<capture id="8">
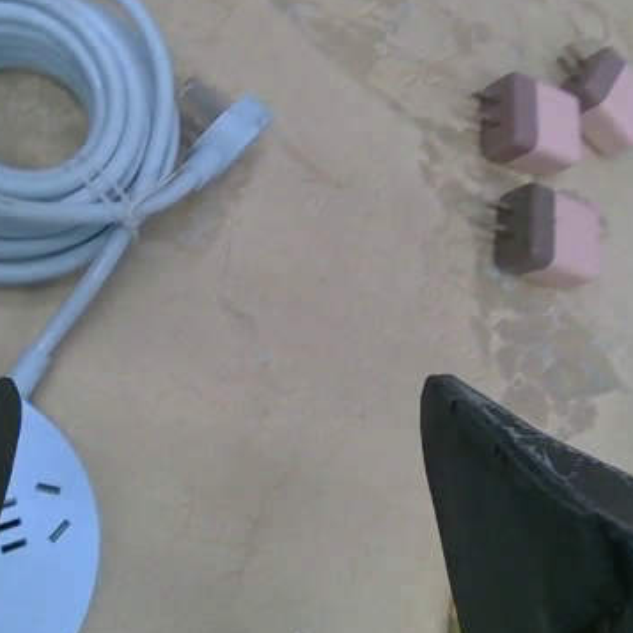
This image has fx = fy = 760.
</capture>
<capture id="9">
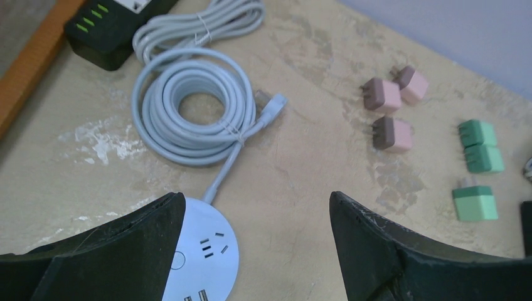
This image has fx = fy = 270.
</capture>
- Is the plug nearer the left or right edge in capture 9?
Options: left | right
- left
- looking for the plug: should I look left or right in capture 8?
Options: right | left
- right
